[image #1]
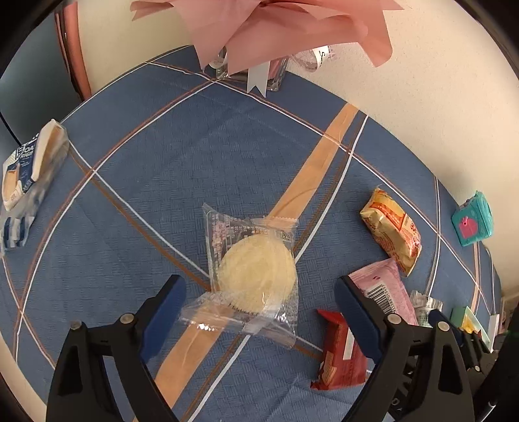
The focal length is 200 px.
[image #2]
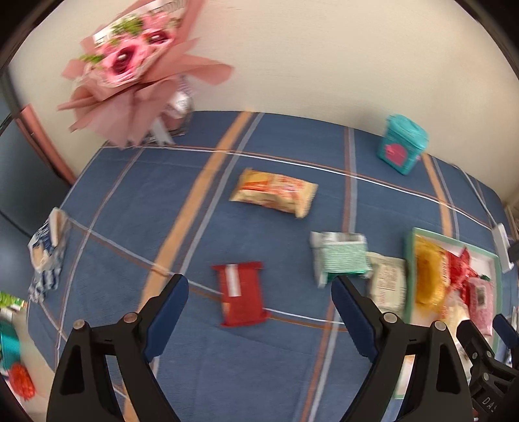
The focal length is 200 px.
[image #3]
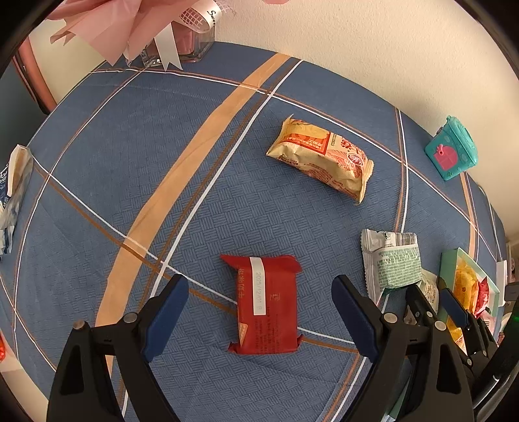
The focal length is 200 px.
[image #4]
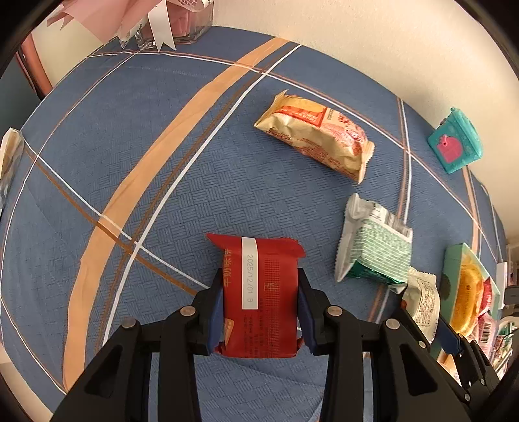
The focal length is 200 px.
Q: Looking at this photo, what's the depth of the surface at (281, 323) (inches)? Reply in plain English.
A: The camera is separated from the surface at (281, 323) by 3.8 inches.
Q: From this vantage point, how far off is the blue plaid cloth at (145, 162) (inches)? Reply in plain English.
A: In this image, the depth of the blue plaid cloth at (145, 162) is roughly 5.5 inches.
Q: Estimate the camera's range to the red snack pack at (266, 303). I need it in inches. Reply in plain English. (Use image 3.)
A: Seen from the camera, the red snack pack at (266, 303) lies at a depth of 4.9 inches.
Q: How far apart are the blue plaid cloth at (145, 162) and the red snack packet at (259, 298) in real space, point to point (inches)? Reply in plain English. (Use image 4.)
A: A string stretched from the blue plaid cloth at (145, 162) to the red snack packet at (259, 298) would measure 5.4 inches.
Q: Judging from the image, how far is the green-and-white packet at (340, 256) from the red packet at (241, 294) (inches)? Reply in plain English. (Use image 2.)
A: The actual distance between the green-and-white packet at (340, 256) and the red packet at (241, 294) is close to 4.7 inches.
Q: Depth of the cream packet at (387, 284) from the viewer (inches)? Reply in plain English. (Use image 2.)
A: The range from the camera to the cream packet at (387, 284) is 7.7 inches.
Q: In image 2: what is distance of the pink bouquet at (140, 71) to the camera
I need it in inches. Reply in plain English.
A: From the lens, the pink bouquet at (140, 71) is about 7.3 inches away.
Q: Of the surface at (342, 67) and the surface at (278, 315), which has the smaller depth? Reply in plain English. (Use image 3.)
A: The surface at (342, 67) and the surface at (278, 315) differ in depth, and the closer of them is the surface at (278, 315).
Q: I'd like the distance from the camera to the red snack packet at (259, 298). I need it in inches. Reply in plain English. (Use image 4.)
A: The range from the camera to the red snack packet at (259, 298) is 3.9 inches.
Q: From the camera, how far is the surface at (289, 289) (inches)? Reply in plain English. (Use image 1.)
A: The surface at (289, 289) sits 4.9 inches from the camera.
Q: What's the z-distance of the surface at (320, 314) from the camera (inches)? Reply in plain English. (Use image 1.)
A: The camera is separated from the surface at (320, 314) by 6.2 inches.
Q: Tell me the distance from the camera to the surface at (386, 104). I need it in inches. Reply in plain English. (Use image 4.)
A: The camera depth at the surface at (386, 104) is 8.4 inches.
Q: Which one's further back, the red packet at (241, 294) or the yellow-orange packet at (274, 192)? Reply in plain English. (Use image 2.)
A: Of the two, the red packet at (241, 294) and the yellow-orange packet at (274, 192), the farther is the yellow-orange packet.
